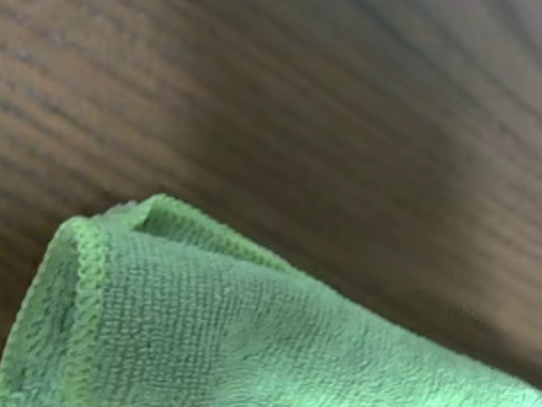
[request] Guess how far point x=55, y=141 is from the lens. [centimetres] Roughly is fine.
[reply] Roughly 13 centimetres
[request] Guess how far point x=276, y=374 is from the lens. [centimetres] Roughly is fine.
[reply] Roughly 13 centimetres
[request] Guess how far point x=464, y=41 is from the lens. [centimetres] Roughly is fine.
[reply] Roughly 19 centimetres
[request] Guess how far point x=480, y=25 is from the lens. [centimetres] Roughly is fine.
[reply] Roughly 19 centimetres
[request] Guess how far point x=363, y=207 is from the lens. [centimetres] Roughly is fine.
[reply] Roughly 17 centimetres
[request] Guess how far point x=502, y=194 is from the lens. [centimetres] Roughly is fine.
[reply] Roughly 19 centimetres
